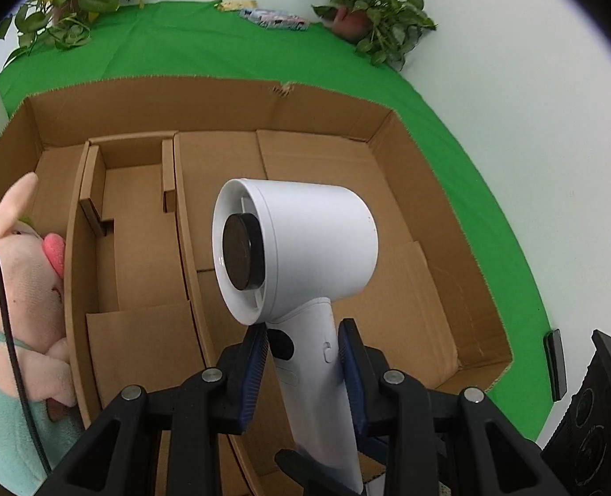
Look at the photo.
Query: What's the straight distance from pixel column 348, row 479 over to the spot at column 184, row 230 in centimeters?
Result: approximately 16.7 centimetres
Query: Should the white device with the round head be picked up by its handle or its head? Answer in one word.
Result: Handle
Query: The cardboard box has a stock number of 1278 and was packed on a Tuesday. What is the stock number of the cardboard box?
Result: The stock number of the cardboard box is 1278.
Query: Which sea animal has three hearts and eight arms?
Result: An octopus
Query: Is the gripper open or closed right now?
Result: Partly open, around a white handle
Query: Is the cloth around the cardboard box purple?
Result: No, the cloth is green.
